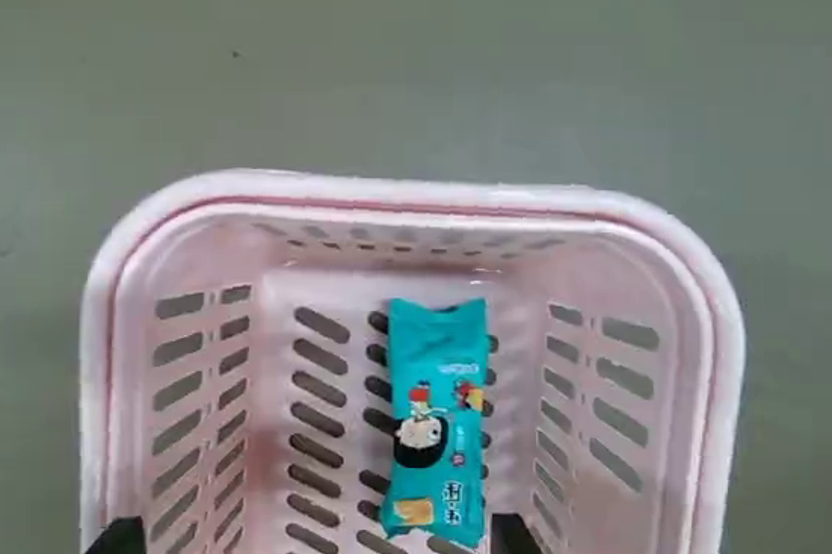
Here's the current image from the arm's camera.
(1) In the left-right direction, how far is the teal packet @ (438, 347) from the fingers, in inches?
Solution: right by 2 in
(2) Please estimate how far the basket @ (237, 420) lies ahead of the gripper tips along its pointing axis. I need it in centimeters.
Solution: ~15 cm
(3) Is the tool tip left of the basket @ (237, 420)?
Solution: no
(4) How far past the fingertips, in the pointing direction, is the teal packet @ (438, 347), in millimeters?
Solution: ~143 mm
